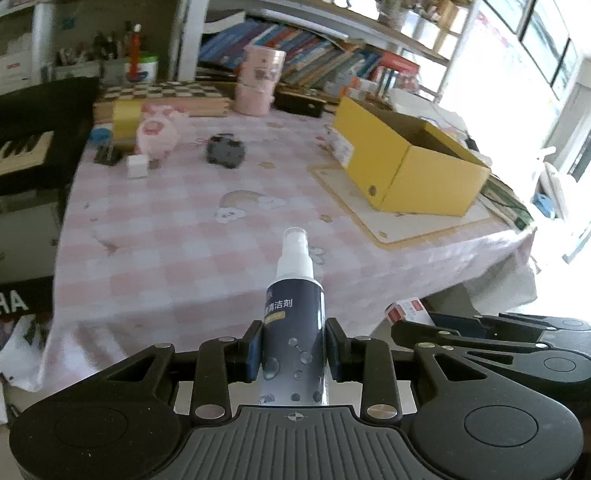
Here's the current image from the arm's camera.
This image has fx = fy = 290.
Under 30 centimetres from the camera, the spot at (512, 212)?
no

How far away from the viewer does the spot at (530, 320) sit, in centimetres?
Close to 15.3 centimetres.

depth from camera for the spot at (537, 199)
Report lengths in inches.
Around 83.1 inches.

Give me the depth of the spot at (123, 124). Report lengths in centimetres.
34.0 centimetres, roughly.

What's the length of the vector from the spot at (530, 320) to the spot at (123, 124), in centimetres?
About 50.0 centimetres apart.

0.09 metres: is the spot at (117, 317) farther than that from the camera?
yes

